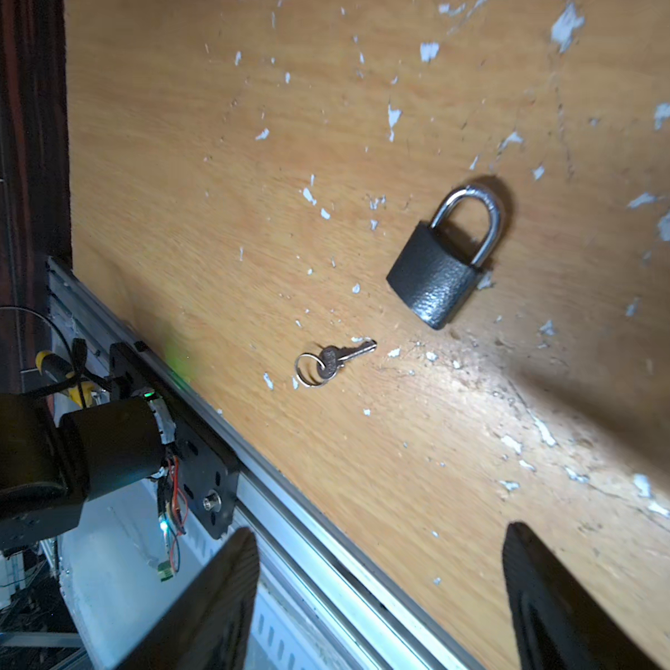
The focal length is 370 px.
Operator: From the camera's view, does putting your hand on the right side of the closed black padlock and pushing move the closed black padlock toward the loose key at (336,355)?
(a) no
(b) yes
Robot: (b)
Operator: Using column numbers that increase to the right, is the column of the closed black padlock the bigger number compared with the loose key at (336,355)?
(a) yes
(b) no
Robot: (a)
